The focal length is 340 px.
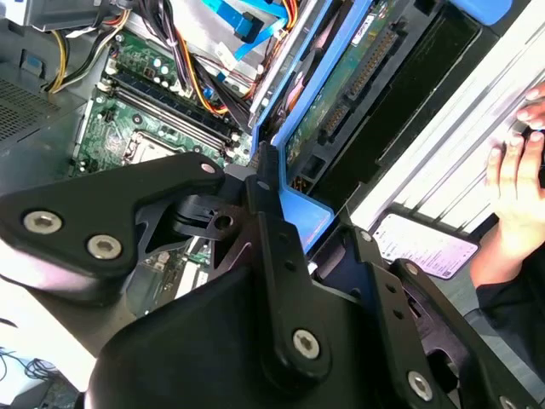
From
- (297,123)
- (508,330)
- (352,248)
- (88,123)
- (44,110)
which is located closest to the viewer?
(352,248)

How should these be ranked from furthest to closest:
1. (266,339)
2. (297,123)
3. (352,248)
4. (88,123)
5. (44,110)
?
(88,123), (44,110), (297,123), (352,248), (266,339)

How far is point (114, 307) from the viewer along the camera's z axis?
0.230 feet

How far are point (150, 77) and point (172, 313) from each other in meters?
0.340

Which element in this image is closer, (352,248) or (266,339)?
(266,339)

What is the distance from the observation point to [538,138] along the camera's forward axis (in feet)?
1.196

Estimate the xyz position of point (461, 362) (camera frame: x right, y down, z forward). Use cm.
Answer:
(5.3, 4.5, 9.2)

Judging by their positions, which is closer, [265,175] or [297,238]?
[297,238]

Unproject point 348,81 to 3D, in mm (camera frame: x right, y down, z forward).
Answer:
(29, -45, 125)

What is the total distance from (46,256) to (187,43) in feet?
1.144

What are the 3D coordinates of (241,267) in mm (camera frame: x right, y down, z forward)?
(-8, 17, 87)

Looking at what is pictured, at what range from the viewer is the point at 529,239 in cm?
44.0

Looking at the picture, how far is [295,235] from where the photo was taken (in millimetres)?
97

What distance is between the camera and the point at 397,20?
0.379ft

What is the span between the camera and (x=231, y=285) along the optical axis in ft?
0.260

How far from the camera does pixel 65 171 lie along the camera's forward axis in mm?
421

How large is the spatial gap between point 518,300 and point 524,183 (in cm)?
34.0

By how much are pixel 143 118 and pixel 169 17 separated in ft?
0.436

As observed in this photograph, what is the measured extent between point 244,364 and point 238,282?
2.1 centimetres

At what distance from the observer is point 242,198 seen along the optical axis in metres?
0.114

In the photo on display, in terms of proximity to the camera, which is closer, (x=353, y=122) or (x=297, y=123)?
(x=353, y=122)

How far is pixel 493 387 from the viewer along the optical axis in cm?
8.2

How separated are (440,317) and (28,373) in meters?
2.480
